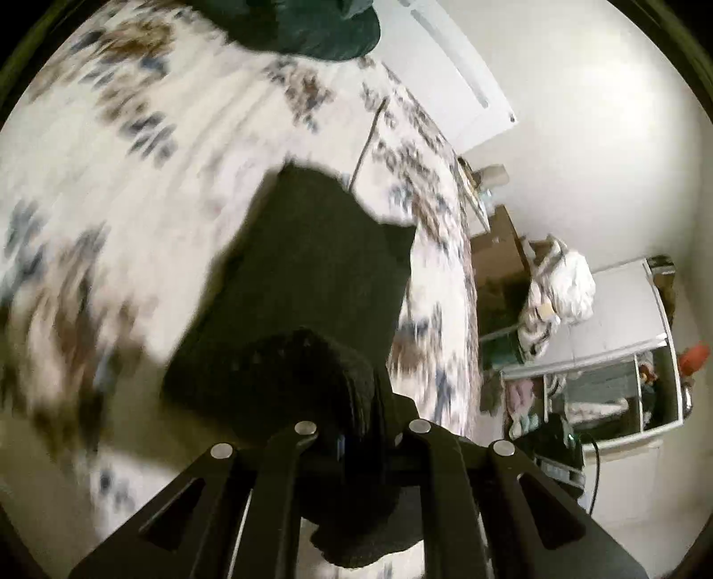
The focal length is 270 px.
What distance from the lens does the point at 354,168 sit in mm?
474

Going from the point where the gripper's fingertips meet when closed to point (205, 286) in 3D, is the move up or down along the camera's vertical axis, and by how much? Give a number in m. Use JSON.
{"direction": "up", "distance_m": 0.048}

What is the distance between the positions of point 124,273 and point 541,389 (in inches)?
114.92

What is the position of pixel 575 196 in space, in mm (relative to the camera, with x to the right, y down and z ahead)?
(1632, -789, 1504)

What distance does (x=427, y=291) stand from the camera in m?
0.556

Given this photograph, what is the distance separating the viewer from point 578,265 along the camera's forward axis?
1.468 metres

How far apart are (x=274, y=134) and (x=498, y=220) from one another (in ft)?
6.002

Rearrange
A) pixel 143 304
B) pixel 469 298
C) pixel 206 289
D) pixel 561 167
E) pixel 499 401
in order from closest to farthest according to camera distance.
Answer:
1. pixel 143 304
2. pixel 206 289
3. pixel 469 298
4. pixel 561 167
5. pixel 499 401

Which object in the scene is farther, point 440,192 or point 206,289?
point 440,192

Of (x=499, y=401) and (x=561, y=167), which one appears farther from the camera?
(x=499, y=401)

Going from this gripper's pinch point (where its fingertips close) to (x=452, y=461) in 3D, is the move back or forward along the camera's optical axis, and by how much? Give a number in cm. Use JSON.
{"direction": "back", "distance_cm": 6.8}

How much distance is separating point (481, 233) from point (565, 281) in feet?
2.208

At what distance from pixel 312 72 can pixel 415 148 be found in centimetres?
43.7

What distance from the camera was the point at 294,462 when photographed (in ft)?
0.216

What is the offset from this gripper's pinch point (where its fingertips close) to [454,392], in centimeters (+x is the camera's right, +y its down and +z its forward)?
(20.6, 16.5, 42.4)

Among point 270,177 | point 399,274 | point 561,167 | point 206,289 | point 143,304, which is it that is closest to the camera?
point 143,304

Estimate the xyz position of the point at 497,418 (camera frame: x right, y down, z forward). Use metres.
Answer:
(1.280, 1.105, 2.190)

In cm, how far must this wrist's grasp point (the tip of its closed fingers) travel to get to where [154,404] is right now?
18.1

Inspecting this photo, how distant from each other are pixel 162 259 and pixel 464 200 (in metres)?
1.162

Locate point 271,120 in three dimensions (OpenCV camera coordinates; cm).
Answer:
(-13.5, -27.3, 33.7)

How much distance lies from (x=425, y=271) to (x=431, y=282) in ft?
0.098

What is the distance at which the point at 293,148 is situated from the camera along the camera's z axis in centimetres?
36.3

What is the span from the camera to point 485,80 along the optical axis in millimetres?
1030

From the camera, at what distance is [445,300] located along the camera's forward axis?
0.616m

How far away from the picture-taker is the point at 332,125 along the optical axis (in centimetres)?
46.0

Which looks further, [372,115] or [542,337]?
[542,337]

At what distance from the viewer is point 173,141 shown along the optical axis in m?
0.215
